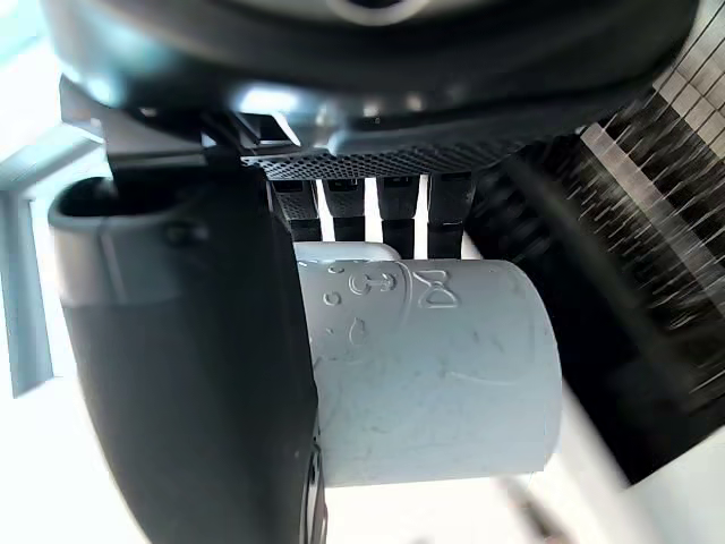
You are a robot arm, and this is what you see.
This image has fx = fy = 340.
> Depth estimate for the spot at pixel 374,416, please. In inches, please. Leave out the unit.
3.1
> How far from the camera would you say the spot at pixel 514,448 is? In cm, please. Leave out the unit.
8.4
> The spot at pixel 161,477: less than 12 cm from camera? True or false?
True
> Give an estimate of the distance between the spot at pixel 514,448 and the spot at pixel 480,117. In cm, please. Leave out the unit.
7.7
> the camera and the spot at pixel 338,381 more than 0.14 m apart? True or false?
False
